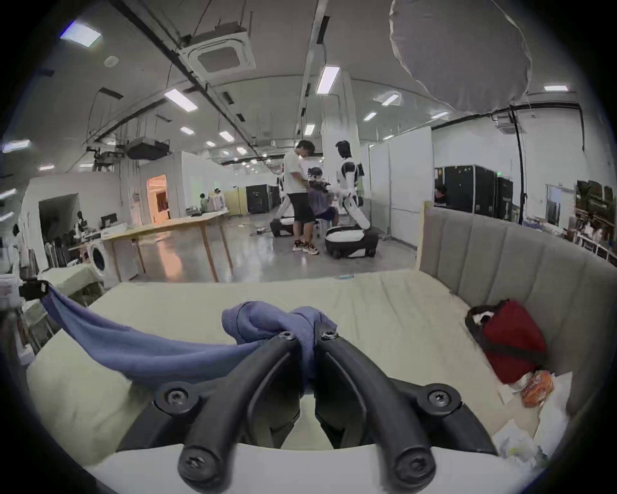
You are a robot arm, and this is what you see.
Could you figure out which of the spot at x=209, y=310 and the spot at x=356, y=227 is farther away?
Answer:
the spot at x=356, y=227
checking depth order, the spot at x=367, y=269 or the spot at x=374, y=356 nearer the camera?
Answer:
the spot at x=374, y=356
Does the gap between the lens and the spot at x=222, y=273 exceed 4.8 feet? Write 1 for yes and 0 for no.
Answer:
1
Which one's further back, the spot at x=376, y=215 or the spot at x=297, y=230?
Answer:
the spot at x=376, y=215
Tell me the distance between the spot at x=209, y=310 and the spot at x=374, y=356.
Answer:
about 2 feet
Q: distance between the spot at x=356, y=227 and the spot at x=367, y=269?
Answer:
about 2 feet
